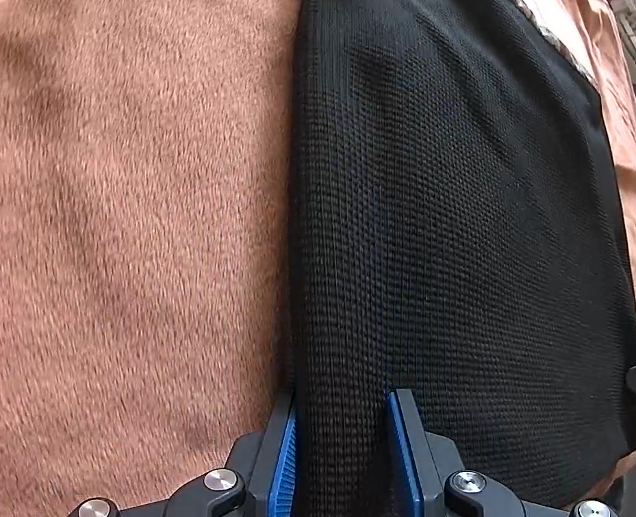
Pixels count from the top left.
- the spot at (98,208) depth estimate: 9.0 centimetres.
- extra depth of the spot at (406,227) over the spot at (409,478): 5.0 centimetres.
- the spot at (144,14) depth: 10.5 centimetres.
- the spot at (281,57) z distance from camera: 13.4 centimetres.
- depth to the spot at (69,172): 8.7 centimetres.
